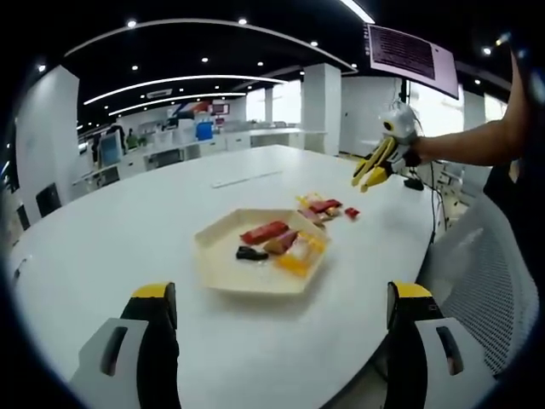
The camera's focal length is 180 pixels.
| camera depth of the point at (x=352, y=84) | 400.9 centimeters |
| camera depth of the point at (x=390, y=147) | 31.7 centimeters |
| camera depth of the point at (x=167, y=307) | 6.6 centimeters |
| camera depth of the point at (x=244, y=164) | 85.0 centimeters |
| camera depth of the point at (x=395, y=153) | 30.9 centimeters |
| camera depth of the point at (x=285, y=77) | 482.3 centimeters |
